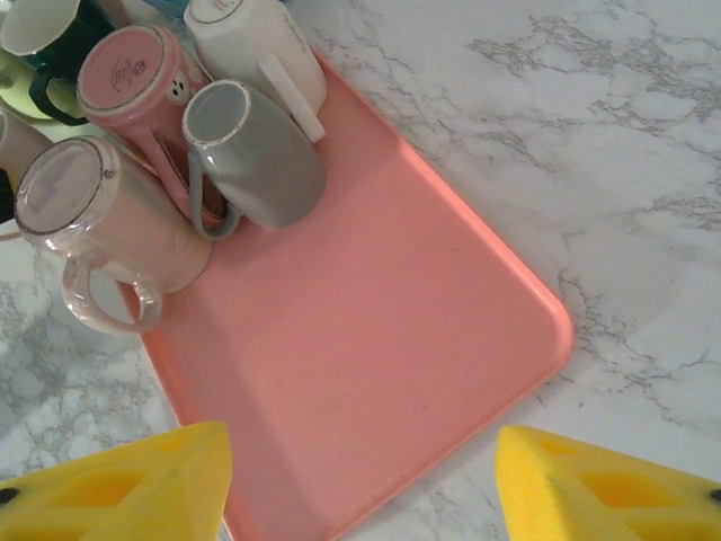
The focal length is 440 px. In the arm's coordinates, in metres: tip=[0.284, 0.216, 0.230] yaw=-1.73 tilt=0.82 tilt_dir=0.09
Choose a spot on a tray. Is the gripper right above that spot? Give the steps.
Tray: pixel (372, 339)
Spot straight below the gripper: (449, 442)
Offset right in the image ≈ -0.050 m
Offset up in the image ≈ 0.069 m
Image right, in the arm's axes = (cos(yaw), sin(yaw)) = (cos(-1.73), sin(-1.73)) = (-0.159, -0.987)
Image up, in the arm's axes = (-sin(yaw), cos(yaw)) = (0.987, -0.159)
Move = offset right × image right + offset up × image up = -0.050 × (-0.159, -0.987) + 0.069 × (0.987, -0.159) = (0.076, 0.038) m
Goal = tip + move = (0.284, 0.216) + (0.076, 0.038) = (0.360, 0.254) m
Distance to move = √(0.076² + 0.038²) = 0.085 m
Lined up (within 0.02 m)? 0.085 ≥ 0.02, so no
